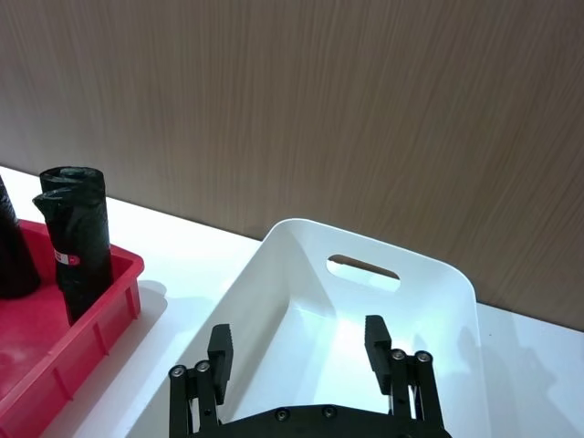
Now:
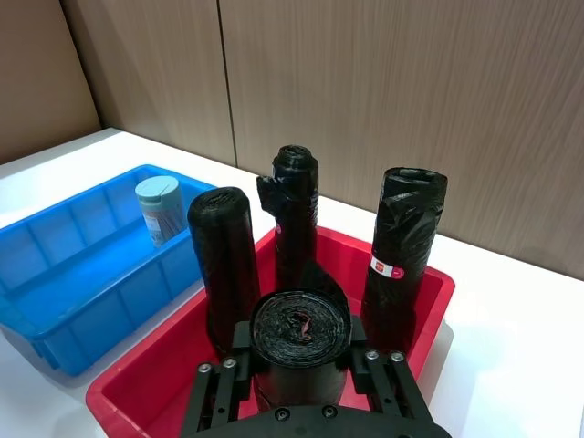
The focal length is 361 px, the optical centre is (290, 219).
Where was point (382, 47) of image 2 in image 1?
[98, 49]
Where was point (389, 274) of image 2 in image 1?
[66, 261]
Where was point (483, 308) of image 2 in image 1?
[200, 280]
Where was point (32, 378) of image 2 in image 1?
out of view
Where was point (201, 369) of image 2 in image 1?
on the gripper
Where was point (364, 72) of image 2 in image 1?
[89, 71]
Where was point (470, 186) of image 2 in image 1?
[198, 176]
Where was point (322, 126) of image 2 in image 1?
[65, 121]
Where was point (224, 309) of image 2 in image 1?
out of view
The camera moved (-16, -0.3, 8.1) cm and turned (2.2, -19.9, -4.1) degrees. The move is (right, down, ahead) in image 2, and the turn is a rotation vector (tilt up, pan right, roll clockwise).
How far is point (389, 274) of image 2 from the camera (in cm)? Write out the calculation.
Same point in image 1: (66, 261)
Lens distortion: small
Corrected for the turn = (66, 261) rotated by (-2.2, 19.9, 4.1) degrees = (211, 259)
Parallax in x = 211 - 389 = -178 px
Pixels from centre = 211 - 290 = -79 px
Depth = (focal length · move right - pixels from centre · move ahead) / parallax = (361 · (-16) - (-79) · 8.1) / (-178) = (-5776 - (-639.9)) / (-178) = -5136.1 / (-178) = 28.9 cm
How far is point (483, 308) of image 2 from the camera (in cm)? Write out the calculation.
Same point in image 1: (200, 280)
Lens distortion: small
Corrected for the turn = (200, 280) rotated by (-2.2, 19.9, 4.1) degrees = (323, 291)
Parallax in x = 323 - 483 = -160 px
Pixels from centre = 323 - 290 = 33 px
Depth = (focal length · move right - pixels from centre · move ahead) / parallax = (361 · (-16) - 33 · 8.1) / (-160) = (-5776 - 267.3) / (-160) = -6043.3 / (-160) = 37.8 cm
